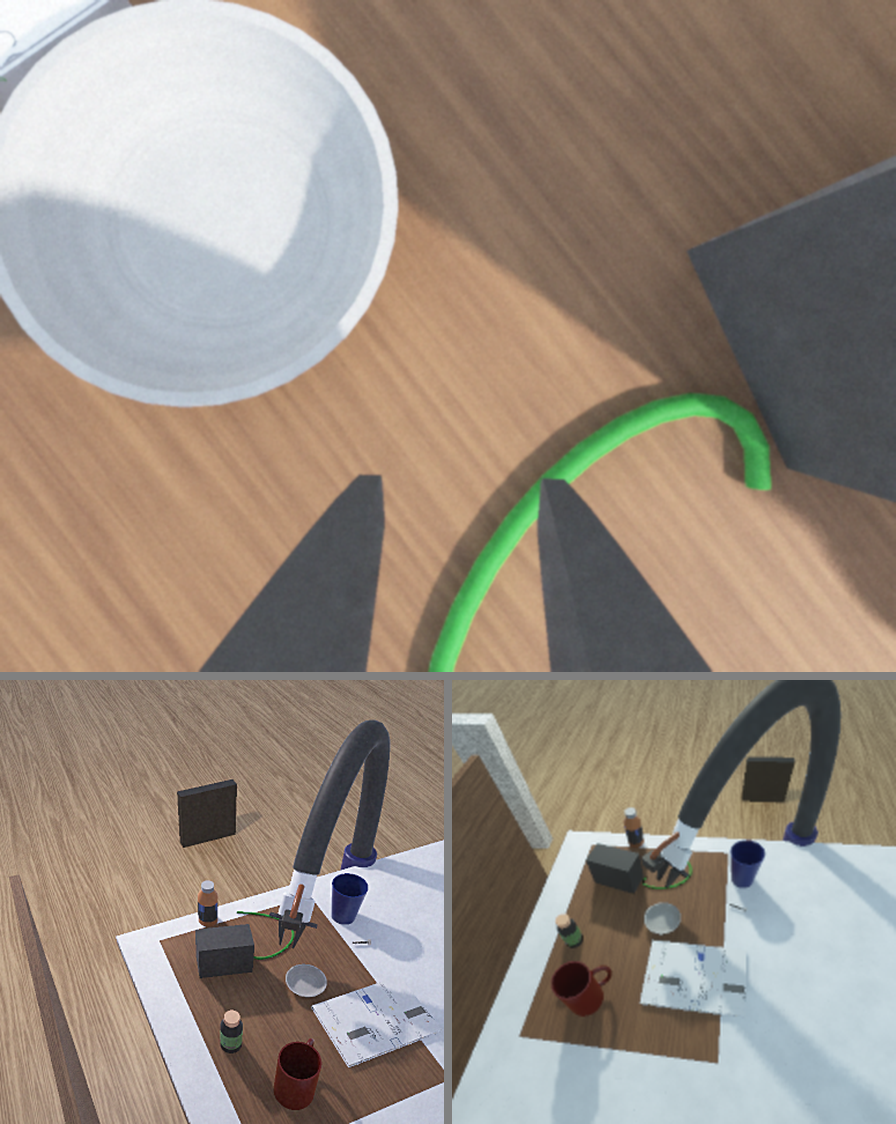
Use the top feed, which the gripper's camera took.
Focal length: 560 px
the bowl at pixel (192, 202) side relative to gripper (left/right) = left
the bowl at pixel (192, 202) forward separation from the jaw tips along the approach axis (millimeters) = 68
